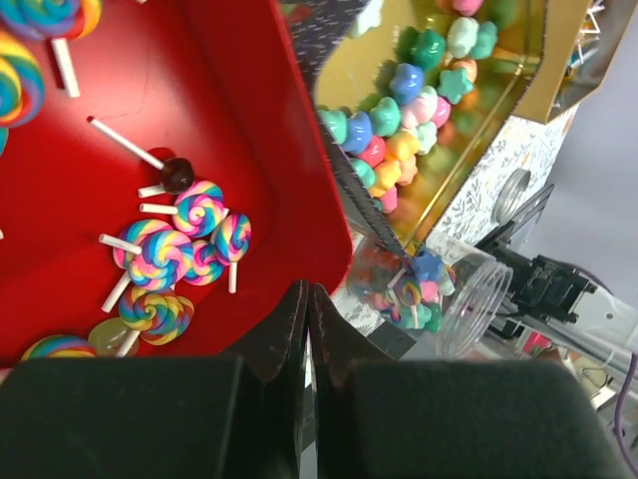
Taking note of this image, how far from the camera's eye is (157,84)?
0.142 metres

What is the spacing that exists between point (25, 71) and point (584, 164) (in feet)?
2.801

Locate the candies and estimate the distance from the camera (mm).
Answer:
[385,118], 229 mm

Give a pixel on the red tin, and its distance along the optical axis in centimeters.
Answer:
(200, 90), 15.5 centimeters

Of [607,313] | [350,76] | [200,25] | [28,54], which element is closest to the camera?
[28,54]

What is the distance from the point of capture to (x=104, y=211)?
14.8cm

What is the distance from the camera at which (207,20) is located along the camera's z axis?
12.8 cm

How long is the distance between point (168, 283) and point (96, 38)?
95mm

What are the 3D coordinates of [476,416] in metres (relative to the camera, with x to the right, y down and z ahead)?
(0.013, 0.014, 0.031)

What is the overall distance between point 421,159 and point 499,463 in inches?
11.08

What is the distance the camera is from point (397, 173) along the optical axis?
23.9cm

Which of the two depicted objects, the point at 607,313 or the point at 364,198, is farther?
the point at 607,313

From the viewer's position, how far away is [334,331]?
0.095 metres

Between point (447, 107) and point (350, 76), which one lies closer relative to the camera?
point (350, 76)

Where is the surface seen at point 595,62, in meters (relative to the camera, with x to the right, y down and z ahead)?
(0.338, -0.215, 0.460)

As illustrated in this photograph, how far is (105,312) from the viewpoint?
16.8 cm

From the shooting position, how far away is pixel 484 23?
10.19 inches

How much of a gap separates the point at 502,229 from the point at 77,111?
0.654m

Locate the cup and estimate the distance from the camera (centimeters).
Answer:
[454,300], 27.6 centimeters

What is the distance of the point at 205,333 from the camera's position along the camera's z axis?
19.1 cm
